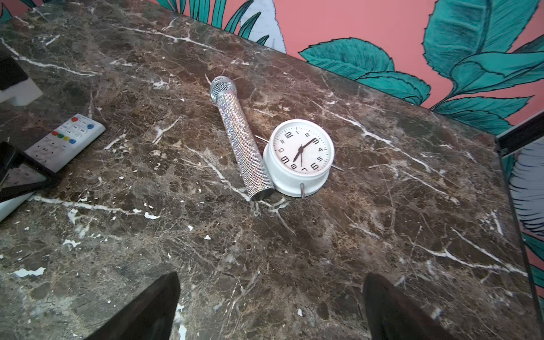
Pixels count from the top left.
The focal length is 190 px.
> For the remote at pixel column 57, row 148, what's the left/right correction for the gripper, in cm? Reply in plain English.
Taken left-right from the claw, the remote at pixel column 57, row 148 is located 31.4 cm left.
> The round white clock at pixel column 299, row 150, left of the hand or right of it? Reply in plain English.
To reach the round white clock at pixel column 299, row 150, the hand has to go right.
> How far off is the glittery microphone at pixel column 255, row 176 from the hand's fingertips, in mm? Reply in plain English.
The gap between the jaw tips and the glittery microphone at pixel column 255, row 176 is about 189 mm.
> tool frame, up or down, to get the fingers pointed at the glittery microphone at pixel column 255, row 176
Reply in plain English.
In the tool frame, the vertical direction toward the glittery microphone at pixel column 255, row 176 is down.
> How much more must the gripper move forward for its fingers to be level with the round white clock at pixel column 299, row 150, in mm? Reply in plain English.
Projected onto the approach axis, the distance from the fingertips to the round white clock at pixel column 299, row 150 comes to 218 mm.
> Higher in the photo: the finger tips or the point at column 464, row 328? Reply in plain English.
In the photo, the finger tips appear higher than the point at column 464, row 328.
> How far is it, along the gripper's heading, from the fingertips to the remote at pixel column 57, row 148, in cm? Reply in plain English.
The fingertips would draw even with the remote at pixel column 57, row 148 after a forward move of 21.4 cm.
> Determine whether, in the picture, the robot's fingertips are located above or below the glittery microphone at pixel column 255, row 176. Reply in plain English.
In the picture, the robot's fingertips are below the glittery microphone at pixel column 255, row 176.
